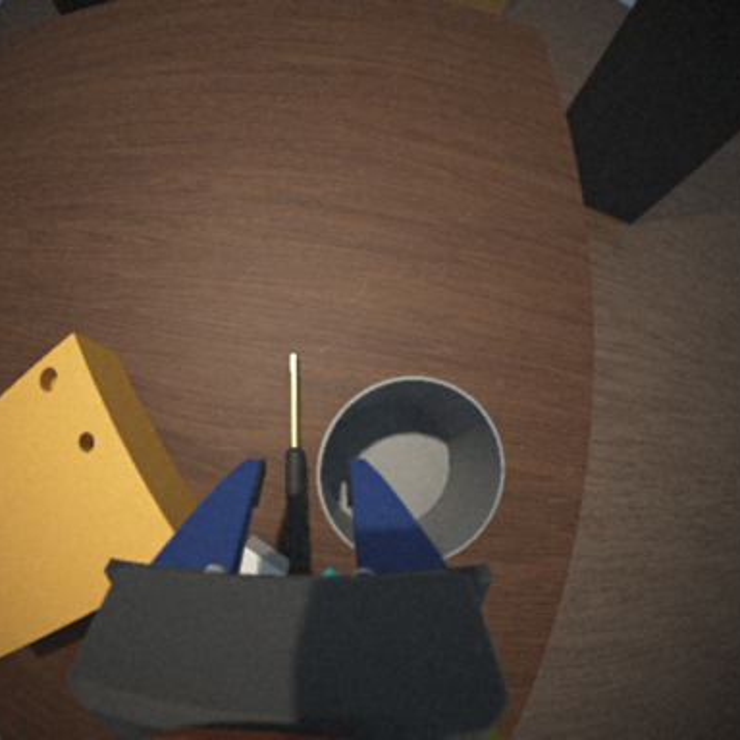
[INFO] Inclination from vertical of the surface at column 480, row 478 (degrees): 1
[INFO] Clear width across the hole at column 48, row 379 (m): 0.015
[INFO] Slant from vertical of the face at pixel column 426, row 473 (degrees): 90
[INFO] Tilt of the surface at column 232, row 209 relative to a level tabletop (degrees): 0
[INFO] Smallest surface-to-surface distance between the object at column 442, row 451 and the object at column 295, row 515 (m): 0.010
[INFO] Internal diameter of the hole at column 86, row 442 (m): 0.011
